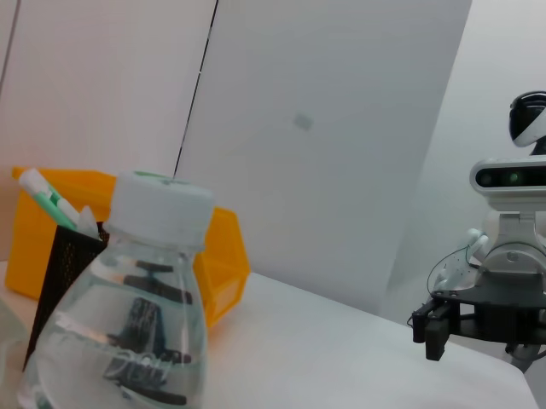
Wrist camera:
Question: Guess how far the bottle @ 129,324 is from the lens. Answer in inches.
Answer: 6.3

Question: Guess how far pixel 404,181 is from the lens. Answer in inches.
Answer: 32.3

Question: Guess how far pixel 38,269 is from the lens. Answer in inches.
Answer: 19.8

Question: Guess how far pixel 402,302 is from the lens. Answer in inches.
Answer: 100.0

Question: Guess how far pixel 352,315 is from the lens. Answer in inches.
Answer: 29.5

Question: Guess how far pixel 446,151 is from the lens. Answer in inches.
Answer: 96.1

